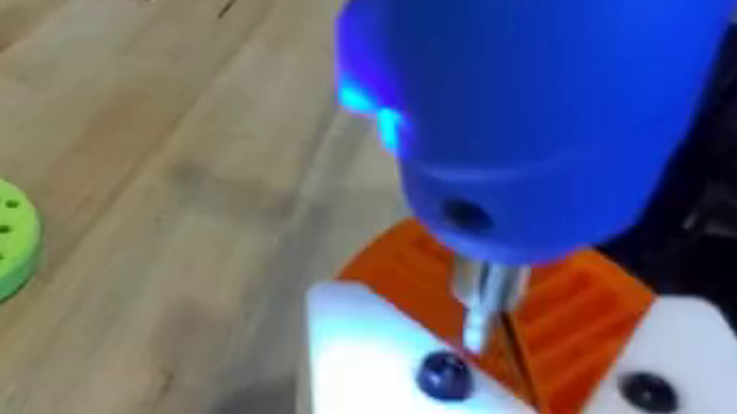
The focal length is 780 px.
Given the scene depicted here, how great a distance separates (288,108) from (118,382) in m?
0.263

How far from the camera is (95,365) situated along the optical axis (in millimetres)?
329

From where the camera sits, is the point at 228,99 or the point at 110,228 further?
the point at 228,99

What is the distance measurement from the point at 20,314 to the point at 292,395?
0.422 ft

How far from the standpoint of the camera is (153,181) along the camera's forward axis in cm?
43.8

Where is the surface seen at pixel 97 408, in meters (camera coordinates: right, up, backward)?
(-0.112, -0.084, -0.314)

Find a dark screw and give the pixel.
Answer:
(444, 376)

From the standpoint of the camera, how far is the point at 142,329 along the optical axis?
353 mm

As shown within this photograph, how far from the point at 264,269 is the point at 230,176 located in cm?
7.9

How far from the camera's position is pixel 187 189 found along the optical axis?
1.448 feet

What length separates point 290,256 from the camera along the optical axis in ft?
1.382

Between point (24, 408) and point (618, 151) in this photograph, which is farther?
point (24, 408)

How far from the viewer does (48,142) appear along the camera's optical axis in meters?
0.440

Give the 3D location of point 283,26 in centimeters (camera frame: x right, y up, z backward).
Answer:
(-7.0, 14.9, -64.0)

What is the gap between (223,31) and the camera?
60.6 cm

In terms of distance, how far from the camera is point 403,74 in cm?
8.9

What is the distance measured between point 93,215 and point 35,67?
15.5 centimetres

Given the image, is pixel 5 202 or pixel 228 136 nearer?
pixel 5 202
